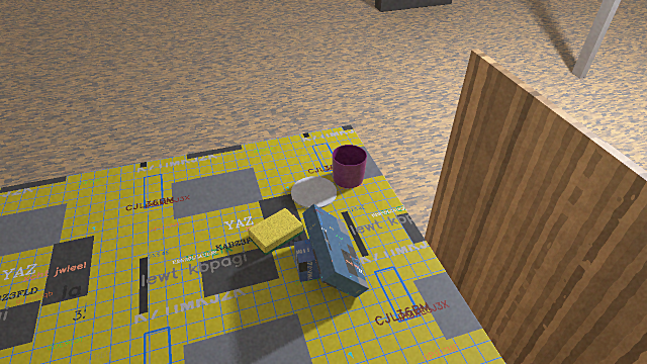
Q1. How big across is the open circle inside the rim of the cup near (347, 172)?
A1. 69 millimetres

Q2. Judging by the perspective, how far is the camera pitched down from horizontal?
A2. 42°

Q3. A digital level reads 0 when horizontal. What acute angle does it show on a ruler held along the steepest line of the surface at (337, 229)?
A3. 48°

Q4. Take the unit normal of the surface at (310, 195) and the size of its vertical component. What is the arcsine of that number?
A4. 90°

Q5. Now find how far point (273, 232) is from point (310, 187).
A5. 159 millimetres

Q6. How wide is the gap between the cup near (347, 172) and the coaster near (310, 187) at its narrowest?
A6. 7 millimetres

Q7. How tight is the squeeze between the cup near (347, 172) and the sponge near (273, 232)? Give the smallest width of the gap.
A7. 137 millimetres

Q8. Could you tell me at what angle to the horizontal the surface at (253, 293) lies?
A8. 0°

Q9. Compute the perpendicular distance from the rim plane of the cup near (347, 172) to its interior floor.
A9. 61 millimetres

